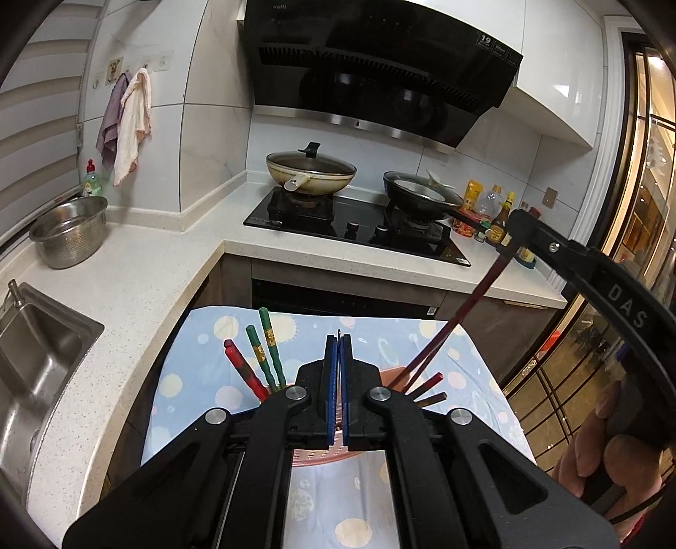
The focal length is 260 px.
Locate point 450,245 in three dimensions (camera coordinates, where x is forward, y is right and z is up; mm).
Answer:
(921, 423, 108)

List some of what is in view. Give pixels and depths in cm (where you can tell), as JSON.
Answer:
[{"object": "pink basket", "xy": [392, 375]}, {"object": "light blue cloth", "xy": [203, 359], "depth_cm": 40.3}, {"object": "long dark red chopstick", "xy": [460, 317]}]

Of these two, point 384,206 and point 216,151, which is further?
point 384,206

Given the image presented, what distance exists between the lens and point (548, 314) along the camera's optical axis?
0.848 m

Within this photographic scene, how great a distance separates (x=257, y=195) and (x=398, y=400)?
3.395 ft

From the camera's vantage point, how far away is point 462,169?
1099 mm

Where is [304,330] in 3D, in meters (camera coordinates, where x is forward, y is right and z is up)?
(0.508, -0.068, -0.112)

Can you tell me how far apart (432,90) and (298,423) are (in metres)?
1.035

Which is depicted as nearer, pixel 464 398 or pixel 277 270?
pixel 464 398

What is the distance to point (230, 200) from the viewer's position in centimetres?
88.8

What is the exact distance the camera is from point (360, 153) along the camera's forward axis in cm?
108.0

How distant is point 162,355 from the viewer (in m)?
0.385

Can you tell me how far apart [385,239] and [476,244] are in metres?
0.520

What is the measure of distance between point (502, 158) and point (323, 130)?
3.006 feet

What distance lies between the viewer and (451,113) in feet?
2.694

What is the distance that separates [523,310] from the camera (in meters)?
0.824

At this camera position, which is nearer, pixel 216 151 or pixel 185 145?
pixel 185 145

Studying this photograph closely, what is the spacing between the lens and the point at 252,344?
228mm
